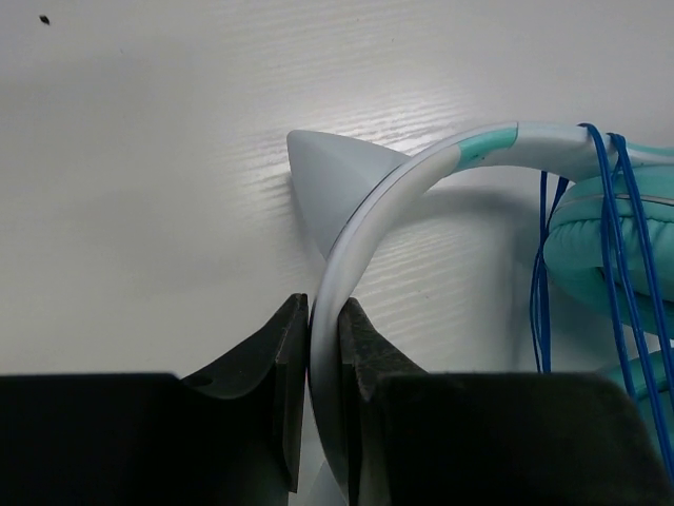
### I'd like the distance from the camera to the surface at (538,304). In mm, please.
about 190 millimetres

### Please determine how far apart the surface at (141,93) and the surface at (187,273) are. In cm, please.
about 8.3 centimetres

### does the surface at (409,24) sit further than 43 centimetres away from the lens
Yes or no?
no

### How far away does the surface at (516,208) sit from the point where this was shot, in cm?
about 20.0 centimetres

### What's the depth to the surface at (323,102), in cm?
about 19.2 centimetres

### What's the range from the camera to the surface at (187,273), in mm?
about 179 millimetres

